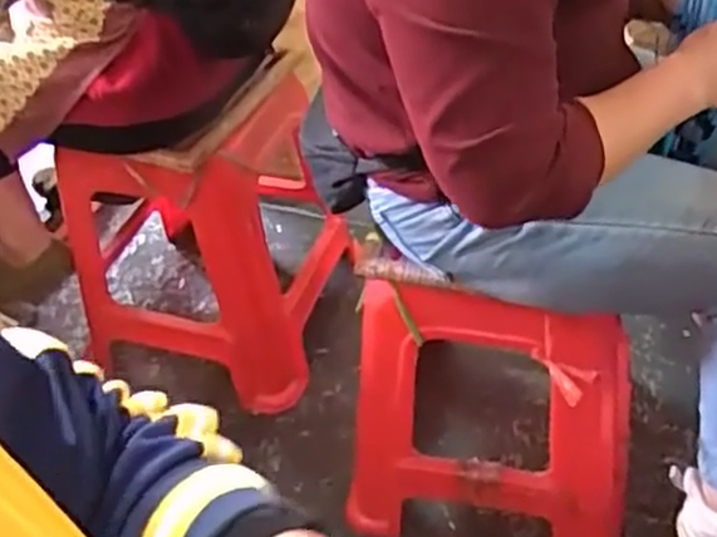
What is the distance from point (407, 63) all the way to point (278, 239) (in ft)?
3.679

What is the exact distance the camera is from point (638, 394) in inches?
54.67

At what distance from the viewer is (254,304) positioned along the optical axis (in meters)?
1.405

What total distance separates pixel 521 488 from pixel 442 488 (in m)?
0.106

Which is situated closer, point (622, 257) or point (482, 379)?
point (622, 257)

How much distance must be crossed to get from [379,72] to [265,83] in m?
0.512

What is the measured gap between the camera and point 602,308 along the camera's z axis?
2.755ft

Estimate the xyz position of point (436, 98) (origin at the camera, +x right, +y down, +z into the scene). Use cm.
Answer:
(5.9, -12.8, 60.8)

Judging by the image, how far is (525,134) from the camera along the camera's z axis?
58.5 centimetres

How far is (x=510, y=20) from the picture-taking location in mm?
660

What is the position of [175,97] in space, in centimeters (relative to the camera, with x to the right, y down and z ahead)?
(-22.8, -21.7, 104.4)

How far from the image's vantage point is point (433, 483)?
3.685 ft

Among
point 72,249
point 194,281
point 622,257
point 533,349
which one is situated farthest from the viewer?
point 194,281

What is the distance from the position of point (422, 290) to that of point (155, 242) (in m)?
0.942

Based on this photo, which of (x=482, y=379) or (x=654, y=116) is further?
(x=482, y=379)

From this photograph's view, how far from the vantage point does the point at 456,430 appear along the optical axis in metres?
1.391

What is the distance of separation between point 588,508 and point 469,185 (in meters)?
0.644

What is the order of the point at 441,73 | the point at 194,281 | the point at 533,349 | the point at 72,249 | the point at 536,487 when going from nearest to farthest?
the point at 441,73, the point at 533,349, the point at 536,487, the point at 72,249, the point at 194,281

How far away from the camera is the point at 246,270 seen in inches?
55.18

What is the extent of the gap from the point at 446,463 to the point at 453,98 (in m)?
0.633

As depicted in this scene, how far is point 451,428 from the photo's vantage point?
1.396 m

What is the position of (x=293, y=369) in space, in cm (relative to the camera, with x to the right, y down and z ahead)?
(-10.4, 16.4, 139.7)
